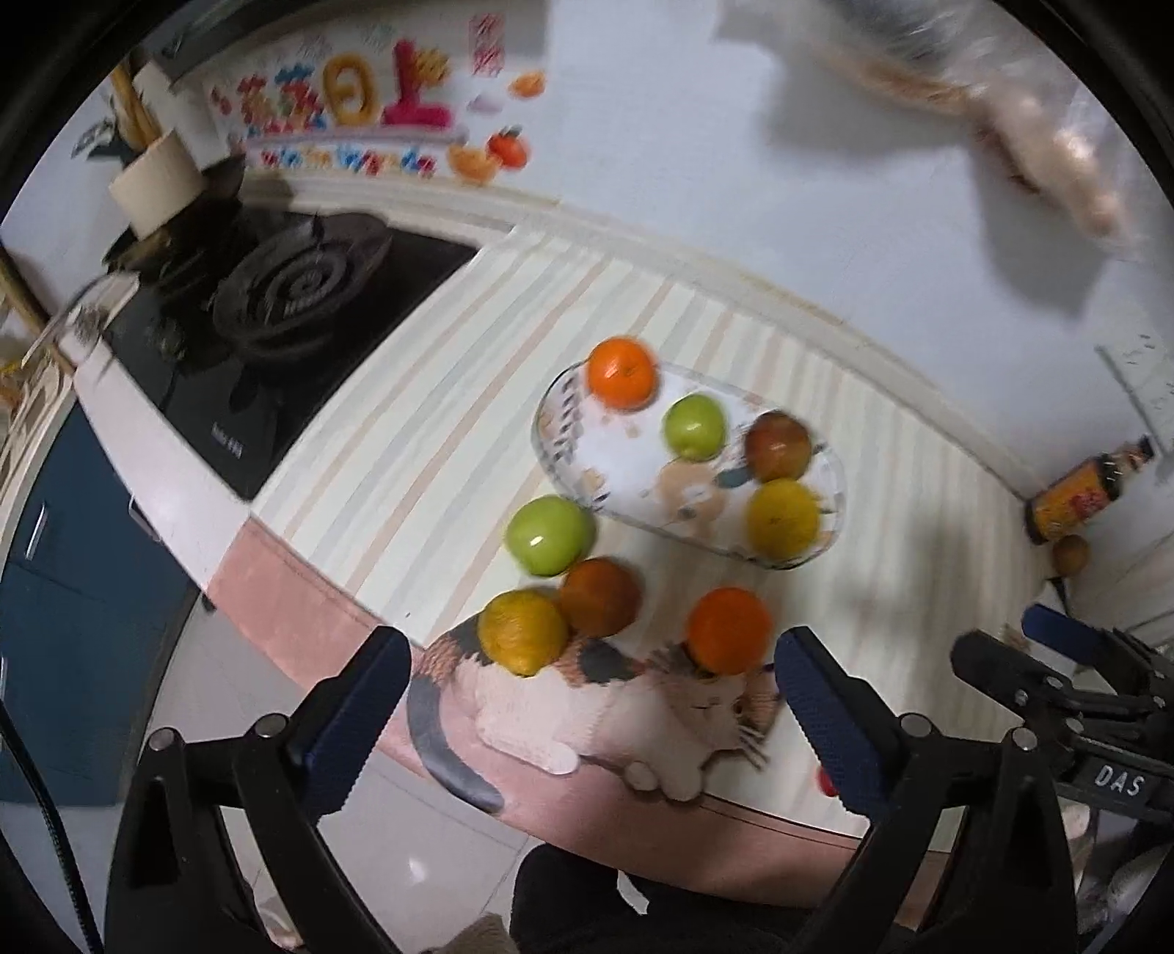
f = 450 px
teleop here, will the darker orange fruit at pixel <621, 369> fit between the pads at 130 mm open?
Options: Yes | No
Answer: Yes
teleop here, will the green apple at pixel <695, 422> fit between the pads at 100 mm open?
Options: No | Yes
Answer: Yes
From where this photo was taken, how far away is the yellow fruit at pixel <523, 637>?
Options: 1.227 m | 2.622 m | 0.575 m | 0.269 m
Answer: 0.269 m
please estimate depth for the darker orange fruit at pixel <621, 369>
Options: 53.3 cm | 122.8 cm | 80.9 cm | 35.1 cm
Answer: 35.1 cm
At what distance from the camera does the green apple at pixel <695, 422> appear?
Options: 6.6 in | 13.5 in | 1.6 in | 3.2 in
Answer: 13.5 in
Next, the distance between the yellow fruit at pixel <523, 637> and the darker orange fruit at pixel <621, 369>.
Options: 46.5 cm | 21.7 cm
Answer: 21.7 cm
